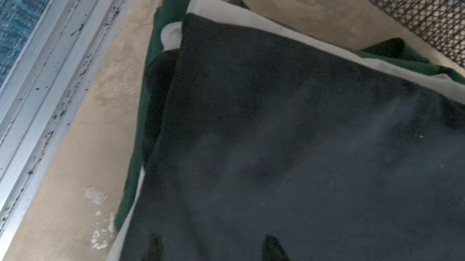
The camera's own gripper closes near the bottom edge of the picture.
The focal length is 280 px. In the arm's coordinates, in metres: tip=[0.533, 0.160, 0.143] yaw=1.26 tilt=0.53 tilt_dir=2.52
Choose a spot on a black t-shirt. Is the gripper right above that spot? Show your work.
Black t-shirt: at (350, 170)
Spot straight below the gripper: (183, 165)
Gap right in the image ≈ 0.082 m
Gap up in the image ≈ 0.012 m
Image right, in the arm's axes = (cos(yaw), sin(yaw)) = (cos(1.26), sin(1.26)) = (0.306, 0.952)
Image up, in the arm's axes = (-sin(yaw), cos(yaw)) = (-0.952, 0.306)
Move = gap right × image right + gap up × image up = 0.082 × (0.306, 0.952) + 0.012 × (-0.952, 0.306) = (0.014, 0.082) m
Goal = tip + move = (0.533, 0.160) + (0.014, 0.082) = (0.547, 0.242) m
Distance to move = √(0.014² + 0.082²) = 0.083 m
Lined up (within 0.02 m)? 0.083 ≥ 0.02, so no
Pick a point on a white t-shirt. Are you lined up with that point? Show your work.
White t-shirt: at (232, 12)
Spot straight below the gripper: (183, 165)
Gap right in the image ≈ 0.024 m
Gap up in the image ≈ 0.095 m
Image right, in the arm's axes = (cos(yaw), sin(yaw)) = (cos(1.26), sin(1.26)) = (0.306, 0.952)
Image up, in the arm's axes = (-sin(yaw), cos(yaw)) = (-0.952, 0.306)
Move = gap right × image right + gap up × image up = 0.024 × (0.306, 0.952) + 0.095 × (-0.952, 0.306) = (-0.083, 0.052) m
Goal = tip + move = (0.533, 0.160) + (-0.083, 0.052) = (0.450, 0.212) m
Distance to move = √((-0.083)² + 0.052²) = 0.098 m
Lined up (within 0.02 m)? 0.098 ≥ 0.02, so no
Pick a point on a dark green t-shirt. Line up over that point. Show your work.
Dark green t-shirt: at (171, 4)
Spot straight below the gripper: (183, 165)
Gap right in the image ≈ -0.010 m
Gap up in the image ≈ 0.107 m
Image right, in the arm's axes = (cos(yaw), sin(yaw)) = (cos(1.26), sin(1.26)) = (0.306, 0.952)
Image up, in the arm's axes = (-sin(yaw), cos(yaw)) = (-0.952, 0.306)
Move = gap right × image right + gap up × image up = -0.010 × (0.306, 0.952) + 0.107 × (-0.952, 0.306) = (-0.105, 0.023) m
Goal = tip + move = (0.533, 0.160) + (-0.105, 0.023) = (0.428, 0.183) m
Distance to move = √((-0.105)² + 0.023²) = 0.107 m
Lined up already (within 0.02 m)? 0.107 ≥ 0.02, so no
